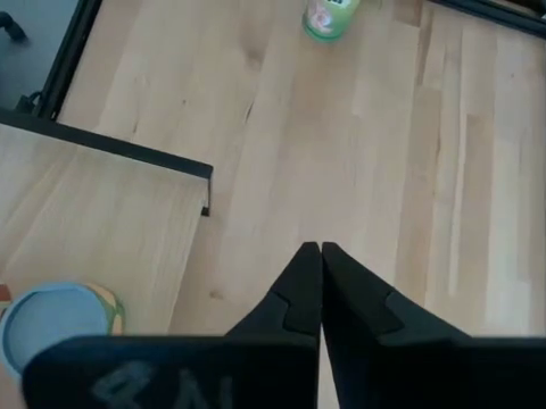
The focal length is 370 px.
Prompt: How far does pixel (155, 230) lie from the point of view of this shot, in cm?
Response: Approx. 31.4 cm.

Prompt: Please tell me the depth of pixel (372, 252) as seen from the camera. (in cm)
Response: Approx. 49.9 cm.

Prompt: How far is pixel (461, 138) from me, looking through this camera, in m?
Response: Approx. 0.566 m.

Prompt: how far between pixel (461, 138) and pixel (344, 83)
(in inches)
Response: Approx. 7.9 in.

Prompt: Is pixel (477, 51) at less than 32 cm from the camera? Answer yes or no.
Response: No.

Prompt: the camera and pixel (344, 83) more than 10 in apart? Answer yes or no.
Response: Yes.

